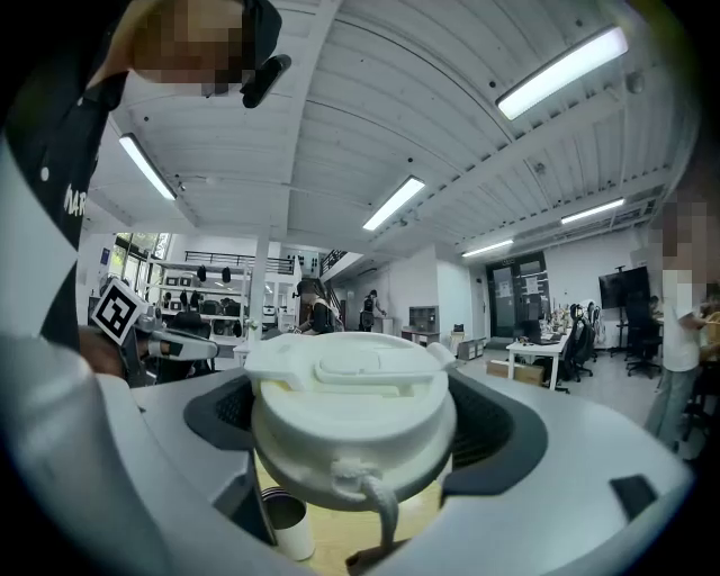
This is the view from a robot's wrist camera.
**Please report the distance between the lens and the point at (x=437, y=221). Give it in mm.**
It's 3078 mm away.

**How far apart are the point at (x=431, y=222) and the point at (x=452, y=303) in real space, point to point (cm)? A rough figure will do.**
208 cm or so.

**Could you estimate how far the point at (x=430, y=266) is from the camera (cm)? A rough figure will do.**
It's roughly 401 cm from the lens.

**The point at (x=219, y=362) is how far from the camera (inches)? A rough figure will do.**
99 in.

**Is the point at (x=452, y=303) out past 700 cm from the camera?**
No.

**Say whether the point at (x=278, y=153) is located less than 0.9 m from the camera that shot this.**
No.

